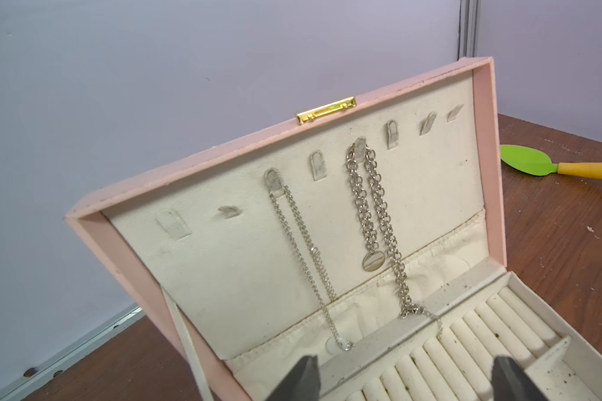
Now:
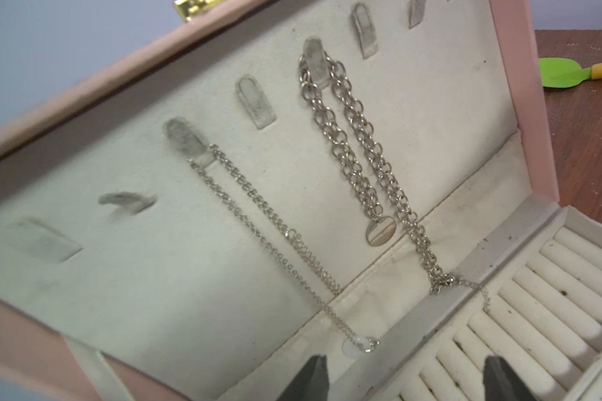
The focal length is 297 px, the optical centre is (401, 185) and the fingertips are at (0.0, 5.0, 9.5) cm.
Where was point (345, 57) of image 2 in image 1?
[377, 147]
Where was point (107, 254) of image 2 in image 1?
[203, 240]
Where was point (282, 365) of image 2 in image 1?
[283, 344]
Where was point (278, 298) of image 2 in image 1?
[293, 294]
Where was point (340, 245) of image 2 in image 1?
[343, 265]
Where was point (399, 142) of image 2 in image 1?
[399, 203]
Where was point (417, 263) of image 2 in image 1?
[394, 290]
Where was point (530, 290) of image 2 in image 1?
[473, 328]
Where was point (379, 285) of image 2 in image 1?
[363, 301]
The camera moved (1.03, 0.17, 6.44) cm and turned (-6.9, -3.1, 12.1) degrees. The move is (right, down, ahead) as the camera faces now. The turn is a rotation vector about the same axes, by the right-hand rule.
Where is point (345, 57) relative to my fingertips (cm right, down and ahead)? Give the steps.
Match in image 1: (377, 147)
Lens distortion: small, but non-square pixels can throw off triangulation
Depth ≈ 14.7 cm
Right of the camera ≈ -2.8 cm
Down from the camera ≈ -6.0 cm
From the fingertips = (right, down, depth) − fingertips = (-2.8, -6.0, 14.7) − (0.0, 5.0, 9.5) = (-2.8, -11.0, 5.2) cm
Would the fingertips close on that exact spot? no
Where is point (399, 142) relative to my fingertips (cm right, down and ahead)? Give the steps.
Match in image 1: (399, 203)
Lens distortion: small, but non-square pixels can throw off triangulation
Depth ≈ 18.2 cm
Right of the camera = (x − centre x) × depth / focal length = (399 − 401) × 18.2 / 297 = -0.1 cm
Down from the camera = (y − centre y) × depth / focal length = (142 − 185) × 18.2 / 297 = -2.6 cm
From the fingertips = (right, down, depth) − fingertips = (-0.1, -2.6, 18.2) − (0.0, 5.0, 9.5) = (-0.1, -7.6, 8.7) cm
Would the fingertips close on that exact spot? no
